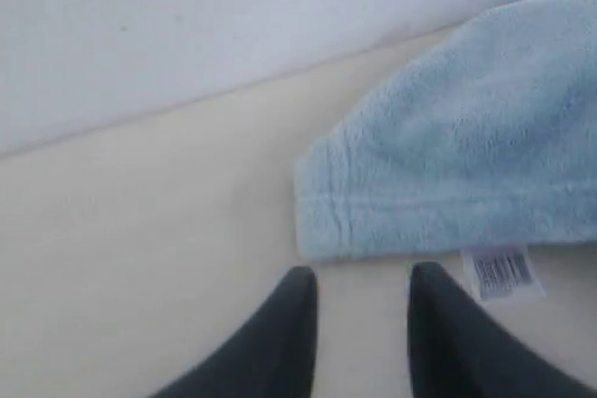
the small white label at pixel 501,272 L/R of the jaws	right
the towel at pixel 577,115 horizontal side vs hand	right
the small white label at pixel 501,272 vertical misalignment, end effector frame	down 4.7 centimeters
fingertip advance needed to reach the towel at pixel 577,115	12.4 centimeters
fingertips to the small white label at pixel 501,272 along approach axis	10.8 centimeters
